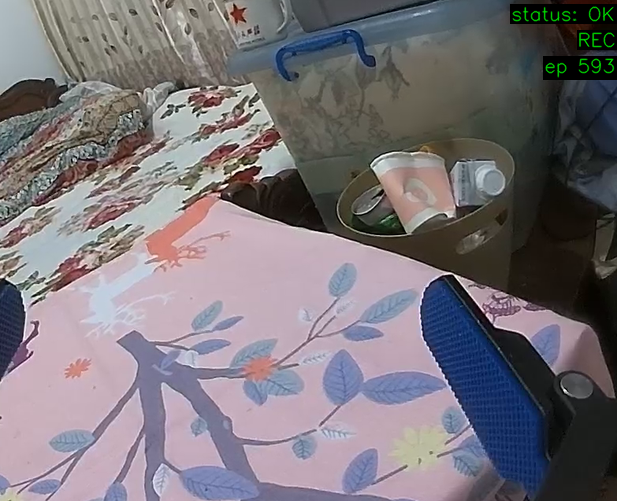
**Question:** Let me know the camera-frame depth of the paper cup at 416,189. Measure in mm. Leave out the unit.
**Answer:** 483

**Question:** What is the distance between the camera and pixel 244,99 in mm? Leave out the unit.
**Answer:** 1498

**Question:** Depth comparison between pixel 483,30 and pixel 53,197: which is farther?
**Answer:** pixel 53,197

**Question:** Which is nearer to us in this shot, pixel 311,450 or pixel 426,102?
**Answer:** pixel 311,450

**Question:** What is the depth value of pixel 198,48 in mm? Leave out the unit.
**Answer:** 1747

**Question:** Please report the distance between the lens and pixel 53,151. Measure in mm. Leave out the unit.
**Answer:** 1643

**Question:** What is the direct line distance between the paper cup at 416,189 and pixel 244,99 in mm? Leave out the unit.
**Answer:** 1145

